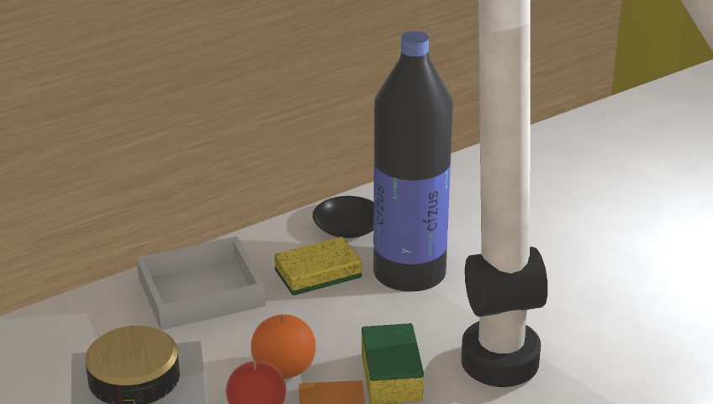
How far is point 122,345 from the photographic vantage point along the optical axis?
1.29 meters

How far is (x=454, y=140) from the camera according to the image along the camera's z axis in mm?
3610

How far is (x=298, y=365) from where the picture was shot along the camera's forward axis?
1.48m

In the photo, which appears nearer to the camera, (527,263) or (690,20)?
(527,263)

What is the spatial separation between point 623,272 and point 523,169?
334 mm

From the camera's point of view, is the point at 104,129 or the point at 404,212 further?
the point at 104,129

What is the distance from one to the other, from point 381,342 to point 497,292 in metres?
0.15

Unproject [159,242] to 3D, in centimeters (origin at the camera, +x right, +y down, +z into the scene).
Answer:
(-45.8, 9.5, 322.1)

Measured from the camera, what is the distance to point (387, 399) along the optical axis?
1.47 meters

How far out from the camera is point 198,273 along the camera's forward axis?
5.468 ft

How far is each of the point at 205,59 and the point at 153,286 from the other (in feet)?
8.09

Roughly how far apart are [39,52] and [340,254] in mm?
2596

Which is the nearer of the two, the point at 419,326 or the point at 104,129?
the point at 419,326

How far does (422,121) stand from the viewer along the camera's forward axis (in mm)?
1515

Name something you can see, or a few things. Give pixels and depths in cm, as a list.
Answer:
- tray [200, 283]: 165.0 cm
- sponge [318, 265]: 164.2 cm

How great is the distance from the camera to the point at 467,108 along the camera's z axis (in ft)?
12.31

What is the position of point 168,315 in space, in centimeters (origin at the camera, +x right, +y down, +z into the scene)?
(-21.3, 12.8, 157.2)

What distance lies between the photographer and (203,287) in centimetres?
164.2
